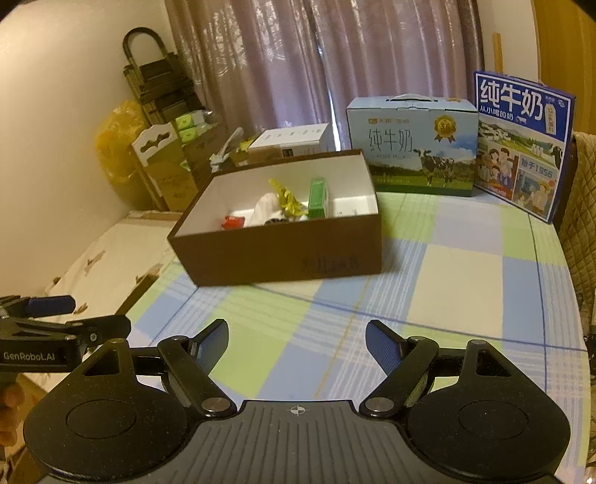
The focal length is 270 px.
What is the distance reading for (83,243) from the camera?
4.440ft

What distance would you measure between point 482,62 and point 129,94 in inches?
79.94

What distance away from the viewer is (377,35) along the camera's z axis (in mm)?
1031

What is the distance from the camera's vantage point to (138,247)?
1242mm

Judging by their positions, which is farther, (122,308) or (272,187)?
(122,308)

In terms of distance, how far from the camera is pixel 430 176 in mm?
537

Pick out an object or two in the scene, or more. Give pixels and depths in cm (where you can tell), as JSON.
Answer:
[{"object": "open brown box", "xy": [279, 246], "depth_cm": 41.4}, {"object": "green carton", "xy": [317, 196], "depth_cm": 53.9}, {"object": "yellow wrapper", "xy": [285, 196], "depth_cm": 56.3}, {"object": "red packet", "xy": [233, 222]}]

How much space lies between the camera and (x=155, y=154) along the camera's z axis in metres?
1.24

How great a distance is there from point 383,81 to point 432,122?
102.3 cm

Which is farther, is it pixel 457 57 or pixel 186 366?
pixel 457 57

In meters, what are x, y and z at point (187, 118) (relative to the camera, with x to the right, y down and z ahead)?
(-0.615, -0.776, 1.323)

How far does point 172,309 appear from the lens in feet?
1.54

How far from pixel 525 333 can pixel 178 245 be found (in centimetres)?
55.6

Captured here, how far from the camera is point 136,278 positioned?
1.04m

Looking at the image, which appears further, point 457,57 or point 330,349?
point 457,57

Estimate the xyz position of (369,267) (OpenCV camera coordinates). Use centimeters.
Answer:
(11.3, 1.6, 42.8)

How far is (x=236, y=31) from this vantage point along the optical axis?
1.24 metres

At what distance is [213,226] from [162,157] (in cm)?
98.2
